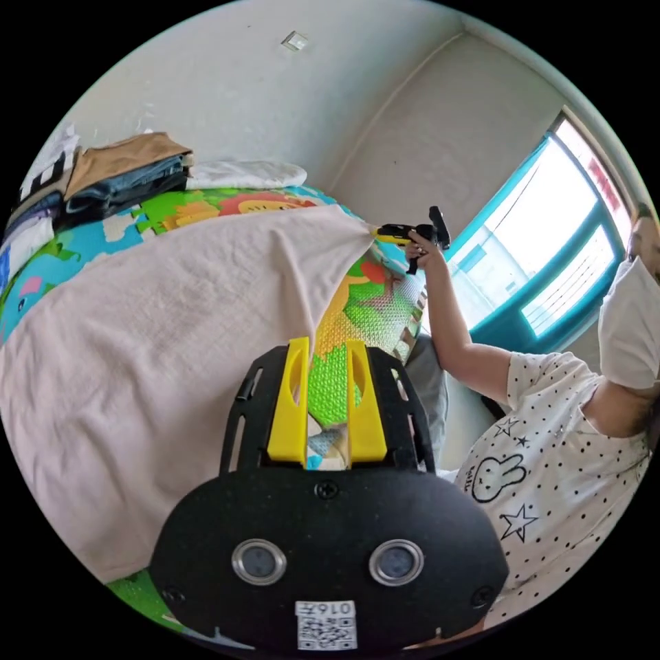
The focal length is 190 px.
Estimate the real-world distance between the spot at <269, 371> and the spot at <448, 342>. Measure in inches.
16.6in.
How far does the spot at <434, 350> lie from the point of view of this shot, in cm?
42.5cm.
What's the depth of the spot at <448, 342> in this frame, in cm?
39.4cm.
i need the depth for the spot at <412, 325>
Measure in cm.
41.5cm.
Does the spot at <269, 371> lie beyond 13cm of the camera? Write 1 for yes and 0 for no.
0
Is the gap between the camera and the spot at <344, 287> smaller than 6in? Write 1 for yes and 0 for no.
0
